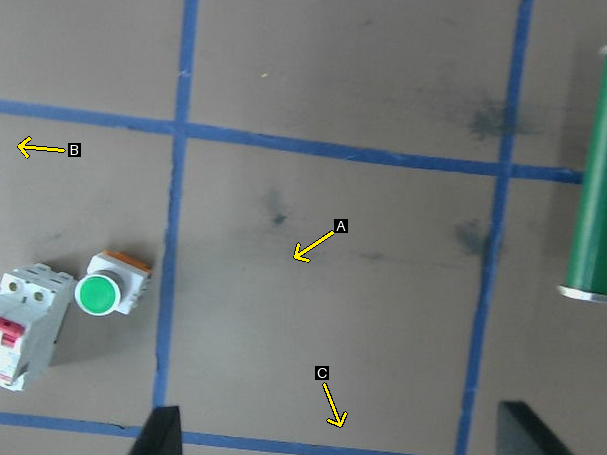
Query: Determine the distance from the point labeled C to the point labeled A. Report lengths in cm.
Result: 14.2
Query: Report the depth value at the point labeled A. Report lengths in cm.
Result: 39.6
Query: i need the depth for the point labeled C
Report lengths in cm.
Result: 41.4
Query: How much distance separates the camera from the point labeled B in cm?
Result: 37.8
